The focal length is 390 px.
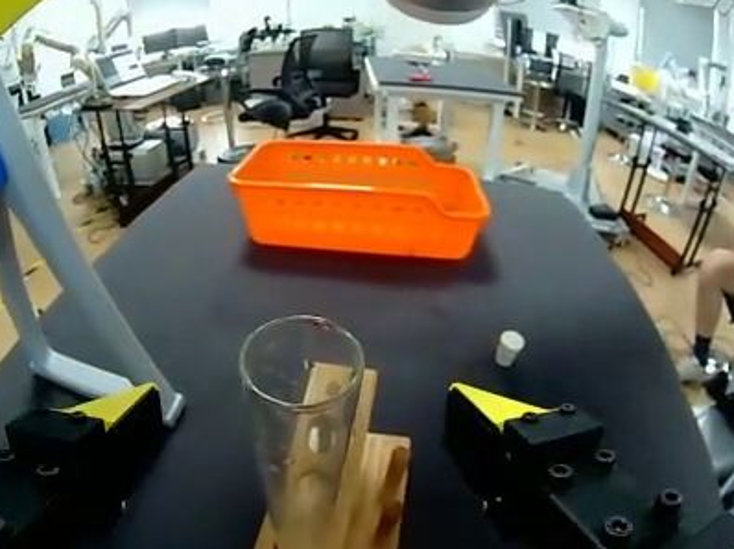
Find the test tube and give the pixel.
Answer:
(303, 422)

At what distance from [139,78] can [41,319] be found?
6.772 ft

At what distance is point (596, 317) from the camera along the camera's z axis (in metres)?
0.381

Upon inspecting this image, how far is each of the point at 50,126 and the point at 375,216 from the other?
498.1 cm

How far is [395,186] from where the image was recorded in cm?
53.7

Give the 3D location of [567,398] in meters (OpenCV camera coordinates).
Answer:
(0.178, 0.109, 0.299)

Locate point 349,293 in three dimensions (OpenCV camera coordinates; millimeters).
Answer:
(-17, 20, 398)

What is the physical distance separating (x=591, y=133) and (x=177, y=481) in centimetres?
249.3

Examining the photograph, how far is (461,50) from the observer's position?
438.2 cm

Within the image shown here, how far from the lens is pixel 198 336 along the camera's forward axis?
33.4 cm

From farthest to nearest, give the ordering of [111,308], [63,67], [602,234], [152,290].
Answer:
[63,67] → [602,234] → [152,290] → [111,308]

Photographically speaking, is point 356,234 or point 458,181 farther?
point 458,181

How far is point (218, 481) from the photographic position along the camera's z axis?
0.743 feet

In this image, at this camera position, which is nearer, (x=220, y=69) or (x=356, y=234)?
(x=356, y=234)

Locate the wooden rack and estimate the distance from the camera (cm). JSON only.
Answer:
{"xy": [340, 533], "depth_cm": 14.1}

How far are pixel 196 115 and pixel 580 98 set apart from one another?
457.4 centimetres

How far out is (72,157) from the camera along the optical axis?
9.509 ft

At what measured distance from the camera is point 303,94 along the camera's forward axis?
7.290ft

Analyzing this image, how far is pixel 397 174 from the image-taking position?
20.75 inches
